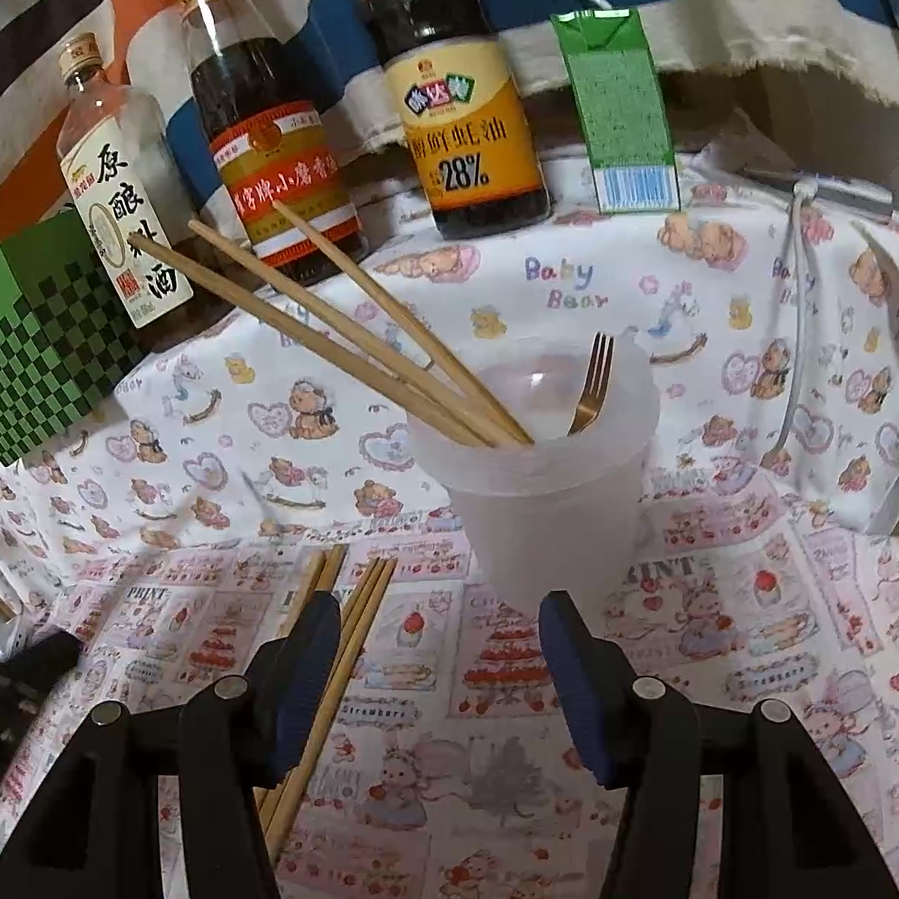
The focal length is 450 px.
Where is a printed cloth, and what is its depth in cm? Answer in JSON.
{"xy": [450, 811], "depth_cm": 14.1}
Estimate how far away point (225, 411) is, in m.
0.244
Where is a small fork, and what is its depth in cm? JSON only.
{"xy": [593, 394], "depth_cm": 18.6}
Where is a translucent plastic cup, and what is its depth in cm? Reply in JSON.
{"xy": [552, 514], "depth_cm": 14.6}
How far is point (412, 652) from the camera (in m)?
0.207
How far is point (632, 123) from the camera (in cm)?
13.9
